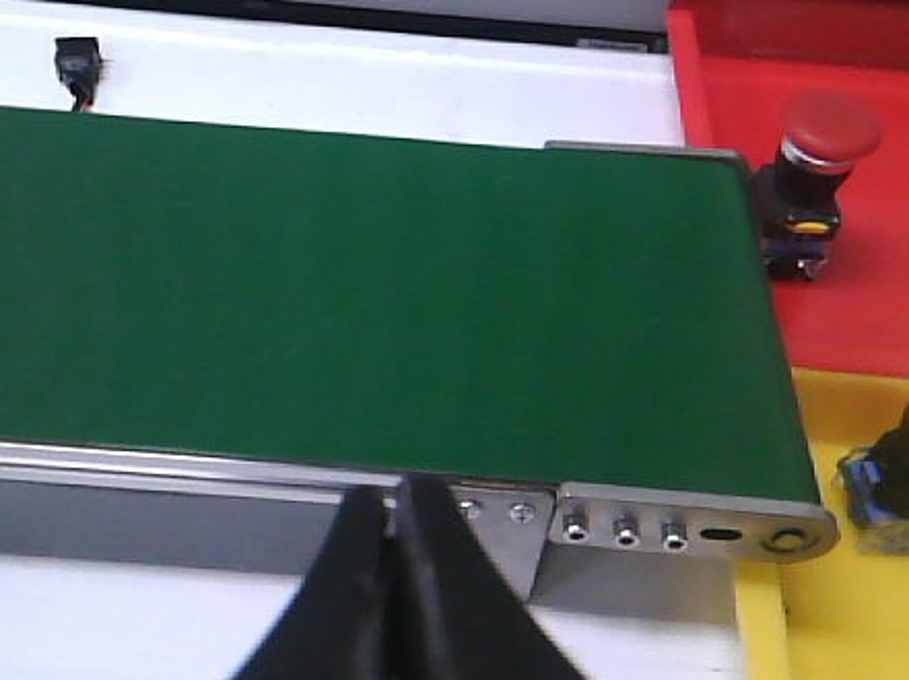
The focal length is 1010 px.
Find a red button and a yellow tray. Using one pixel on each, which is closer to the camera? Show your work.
Red button: pixel (829, 124), depth ≈ 39.3 cm
Yellow tray: pixel (901, 670), depth ≈ 32.8 cm
Compare the depths: 32.8 < 39.3
Answer: yellow tray
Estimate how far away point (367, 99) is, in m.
0.52
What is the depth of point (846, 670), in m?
0.33
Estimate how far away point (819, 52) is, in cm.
54.2
